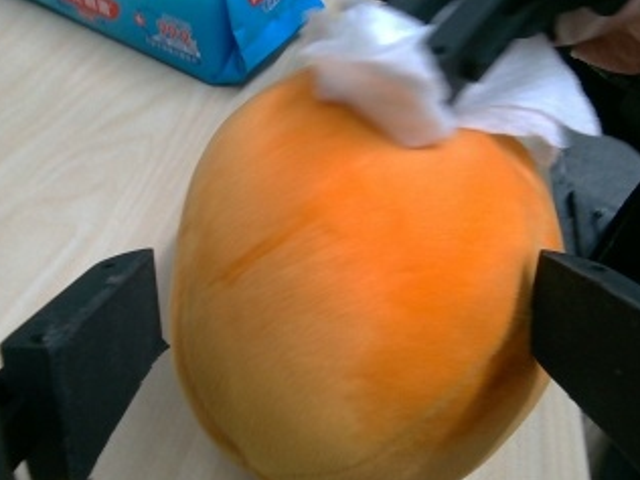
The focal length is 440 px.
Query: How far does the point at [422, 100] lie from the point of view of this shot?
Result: 102 millimetres
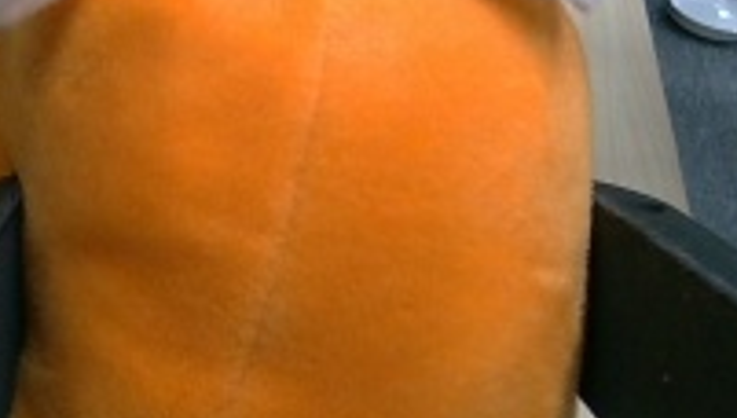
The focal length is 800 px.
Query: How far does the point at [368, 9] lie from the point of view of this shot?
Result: 72 millimetres
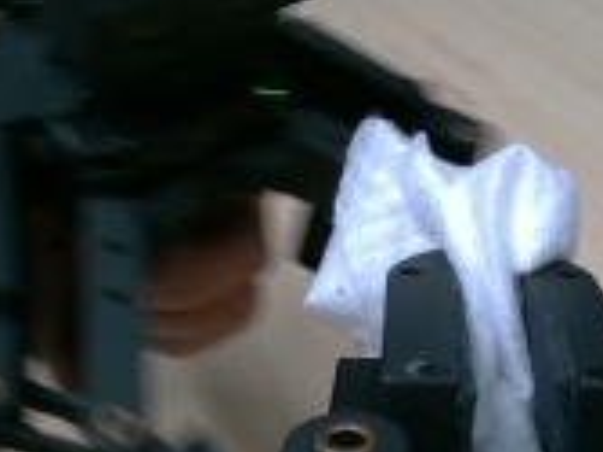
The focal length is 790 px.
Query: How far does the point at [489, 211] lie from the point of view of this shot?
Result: 113 millimetres
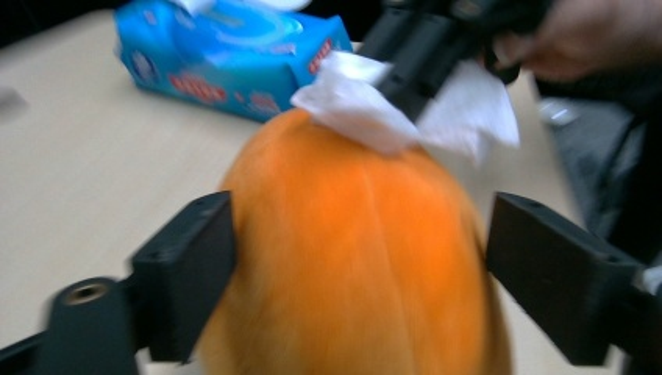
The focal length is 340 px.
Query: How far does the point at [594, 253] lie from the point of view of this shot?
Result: 64 millimetres
